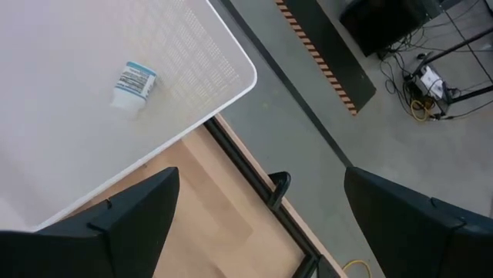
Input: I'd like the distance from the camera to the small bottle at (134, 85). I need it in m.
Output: It's 0.385 metres away.
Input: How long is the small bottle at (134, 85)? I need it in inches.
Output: It comes to about 3.0 inches.
